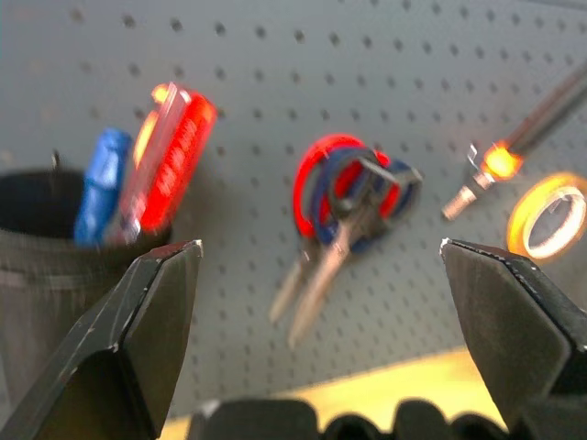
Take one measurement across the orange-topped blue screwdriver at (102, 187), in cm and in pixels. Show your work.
Real size ~ 2.0 cm
Opposite edges: (83, 183), (120, 192)
Size in pixels = sqrt((120 - 83)**2 + (192 - 183)**2) = 38 px
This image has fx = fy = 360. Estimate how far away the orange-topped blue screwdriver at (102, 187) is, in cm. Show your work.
Distance from the camera = focal length * real size / size in pixels = 360 * 2.0 / 38 = 18.9 cm
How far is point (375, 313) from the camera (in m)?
0.365
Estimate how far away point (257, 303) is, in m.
0.313
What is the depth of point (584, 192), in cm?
33.8
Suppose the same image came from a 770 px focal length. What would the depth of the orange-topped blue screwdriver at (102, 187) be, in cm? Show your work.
Distance from the camera = focal length * real size / size in pixels = 770 * 2.0 / 38 = 40.5 cm
